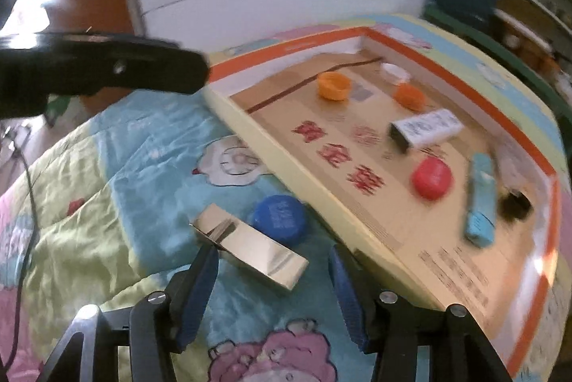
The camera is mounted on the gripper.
In a list sorted by decreasing x-coordinate, would an object exactly at the image centre come after or before the cartoon-print cloth at pixel (151, 167)?
Answer:
Before.
Starting from the middle of the photo, should the arm slide left or right to avoid the cartoon-print cloth at pixel (151, 167)?
Answer:
Right.
